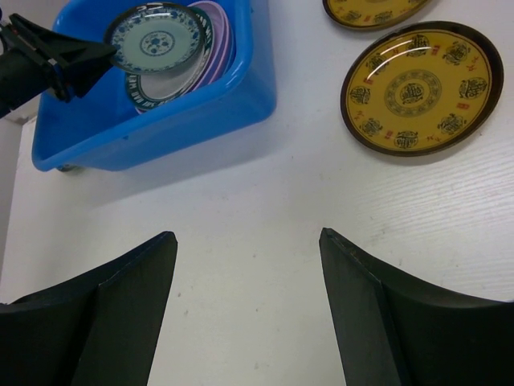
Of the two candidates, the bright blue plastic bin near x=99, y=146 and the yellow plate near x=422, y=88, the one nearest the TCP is the yellow plate.
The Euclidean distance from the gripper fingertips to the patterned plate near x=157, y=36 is 418 millimeters.
